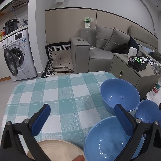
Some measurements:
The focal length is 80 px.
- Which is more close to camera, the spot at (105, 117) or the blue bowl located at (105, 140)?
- Between the spot at (105, 117) and the blue bowl located at (105, 140), the lens is nearest to the blue bowl located at (105, 140).
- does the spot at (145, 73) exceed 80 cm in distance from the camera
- no
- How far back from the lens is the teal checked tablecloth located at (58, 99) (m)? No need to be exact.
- In camera coordinates, the teal checked tablecloth located at (58, 99) has a depth of 0.33 m.
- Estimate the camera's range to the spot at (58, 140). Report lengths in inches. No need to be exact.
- From the viewpoint of this photo, the spot at (58, 140) is 6 in away.
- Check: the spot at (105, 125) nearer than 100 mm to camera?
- no
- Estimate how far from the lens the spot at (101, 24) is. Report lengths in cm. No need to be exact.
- From the viewpoint of this photo, the spot at (101, 24) is 127 cm away.
